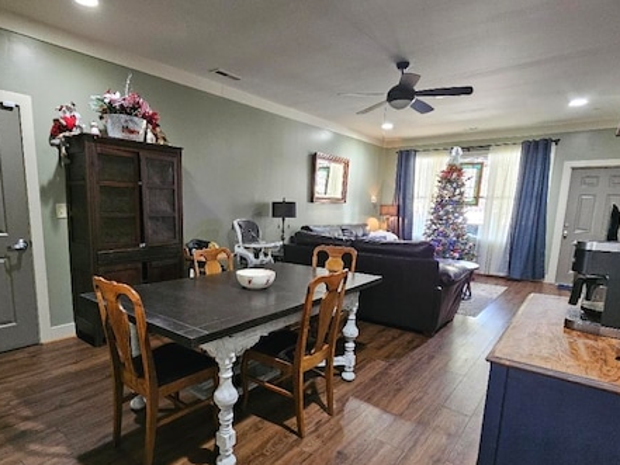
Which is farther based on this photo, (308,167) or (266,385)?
(308,167)

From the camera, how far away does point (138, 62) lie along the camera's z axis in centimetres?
368

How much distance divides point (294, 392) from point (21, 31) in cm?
342

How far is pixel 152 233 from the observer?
3.41 metres

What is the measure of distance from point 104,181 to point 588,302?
330cm

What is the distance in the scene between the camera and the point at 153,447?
5.40 feet

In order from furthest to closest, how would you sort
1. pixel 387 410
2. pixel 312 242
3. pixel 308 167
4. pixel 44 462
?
pixel 308 167 > pixel 312 242 > pixel 387 410 > pixel 44 462

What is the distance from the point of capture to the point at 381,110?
595 cm

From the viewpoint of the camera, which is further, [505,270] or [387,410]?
[505,270]

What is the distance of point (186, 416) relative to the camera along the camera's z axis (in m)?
2.05

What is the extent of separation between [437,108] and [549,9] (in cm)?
274

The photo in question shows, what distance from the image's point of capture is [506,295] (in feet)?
18.5

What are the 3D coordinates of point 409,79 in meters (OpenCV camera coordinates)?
(0.91, -1.42, 3.75)

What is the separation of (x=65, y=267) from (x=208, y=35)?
7.94 feet

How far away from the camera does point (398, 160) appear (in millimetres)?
8117

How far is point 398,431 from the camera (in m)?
2.07

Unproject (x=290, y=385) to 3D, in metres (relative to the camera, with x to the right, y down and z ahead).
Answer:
(-0.15, 1.07, 2.44)

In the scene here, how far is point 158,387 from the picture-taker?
5.07 feet

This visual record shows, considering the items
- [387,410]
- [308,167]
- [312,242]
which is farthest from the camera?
[308,167]

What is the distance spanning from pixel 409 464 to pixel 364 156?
6631mm

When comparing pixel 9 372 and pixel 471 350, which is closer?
pixel 9 372

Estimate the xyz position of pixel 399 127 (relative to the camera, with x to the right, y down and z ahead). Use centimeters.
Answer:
(157, -185, 707)

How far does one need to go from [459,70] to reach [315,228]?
9.54 feet
